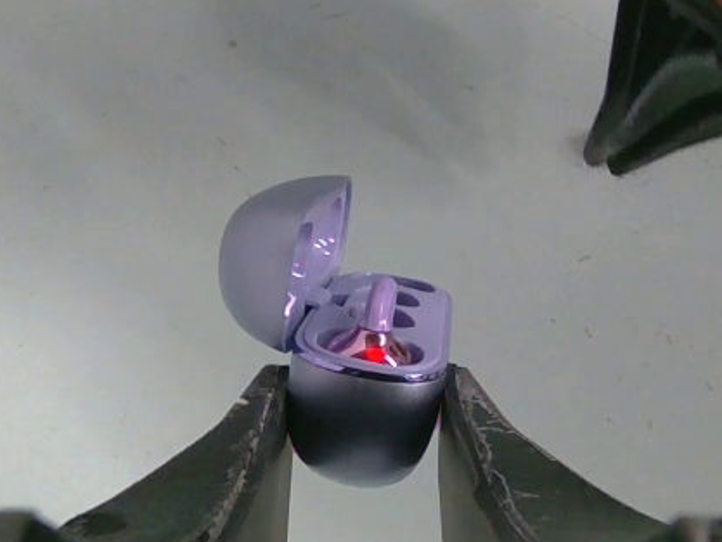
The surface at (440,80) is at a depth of 0.393 m.
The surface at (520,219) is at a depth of 0.371 m.
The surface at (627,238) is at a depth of 0.370 m.
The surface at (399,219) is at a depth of 0.369 m.
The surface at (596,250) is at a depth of 0.367 m.
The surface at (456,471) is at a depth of 0.090 m.
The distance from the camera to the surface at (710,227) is 0.374 m.
